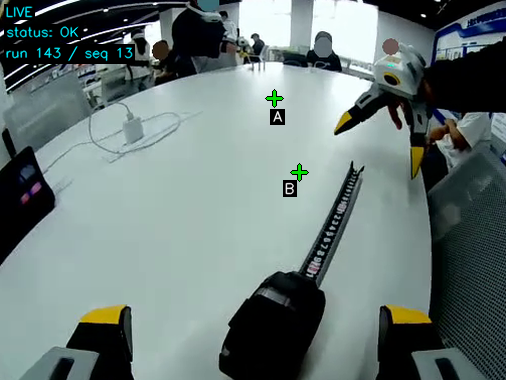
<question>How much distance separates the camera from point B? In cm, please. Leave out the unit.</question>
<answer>35.2</answer>
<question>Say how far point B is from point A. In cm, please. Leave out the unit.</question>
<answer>48.5</answer>
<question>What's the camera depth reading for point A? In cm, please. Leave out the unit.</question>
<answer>72.7</answer>
